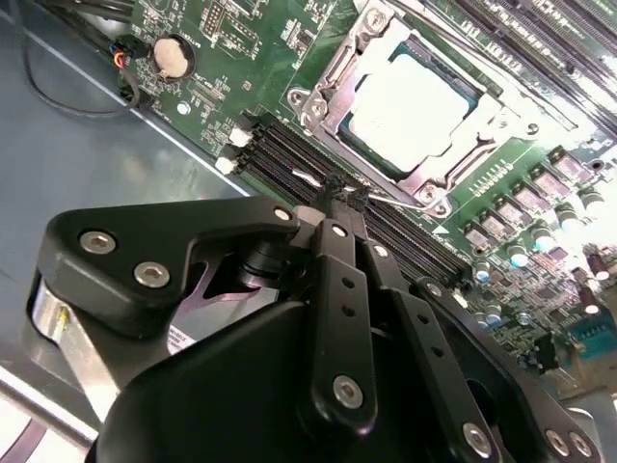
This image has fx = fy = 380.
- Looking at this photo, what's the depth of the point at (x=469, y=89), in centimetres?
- 16.1 centimetres.
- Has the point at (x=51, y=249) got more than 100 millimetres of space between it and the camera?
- No.
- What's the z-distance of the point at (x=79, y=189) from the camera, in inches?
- 6.9 inches.
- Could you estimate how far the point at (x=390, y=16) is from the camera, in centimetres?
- 15.5 centimetres.
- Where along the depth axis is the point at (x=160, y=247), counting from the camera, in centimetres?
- 7.8 centimetres.
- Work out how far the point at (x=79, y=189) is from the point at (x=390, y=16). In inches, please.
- 6.1 inches.
